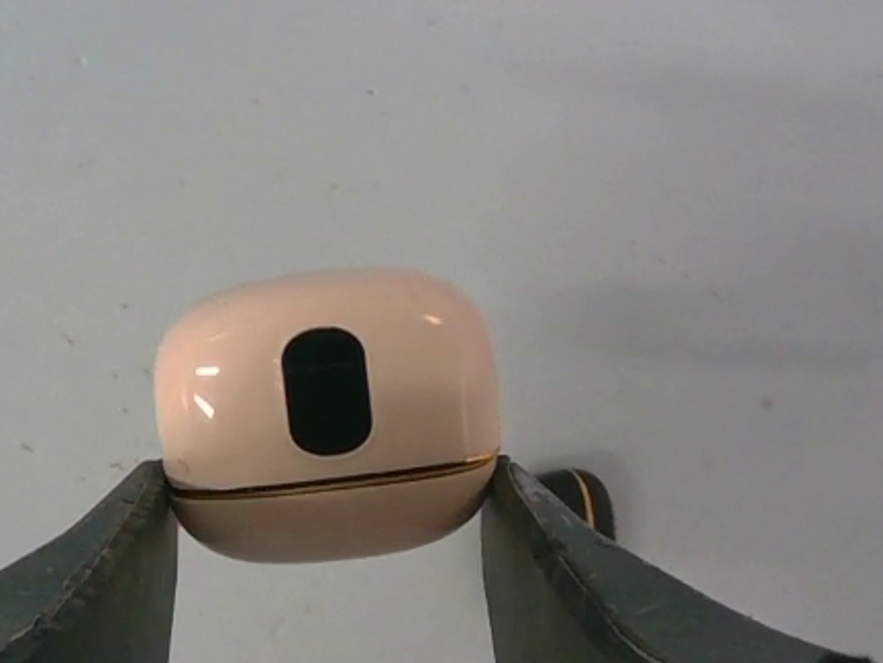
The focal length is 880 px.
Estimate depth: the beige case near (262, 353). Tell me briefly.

That's 12.3 cm.

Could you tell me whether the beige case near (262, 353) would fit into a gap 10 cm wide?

yes

